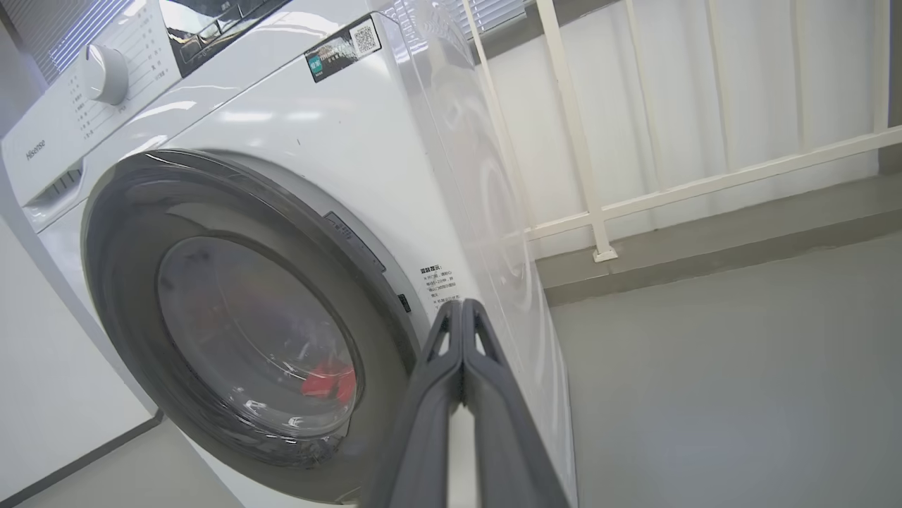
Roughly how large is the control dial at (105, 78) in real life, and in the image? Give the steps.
Real size ≈ 5.3 cm
Edge pixels: (104, 46), (106, 103)
Size in pixels = √((106 − 104)² + (103 − 46)²) = 57 px
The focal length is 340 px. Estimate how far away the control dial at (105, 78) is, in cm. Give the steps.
Distance from the camera = focal length × real size / size in pixels = 340 × 5.3 / 57 = 31.6 cm
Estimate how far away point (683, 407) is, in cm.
60.8
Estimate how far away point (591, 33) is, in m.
0.919
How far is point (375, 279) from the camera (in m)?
0.300
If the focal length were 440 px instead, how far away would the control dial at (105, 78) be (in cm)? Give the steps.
Distance from the camera = focal length × real size / size in pixels = 440 × 5.3 / 57 = 40.9 cm
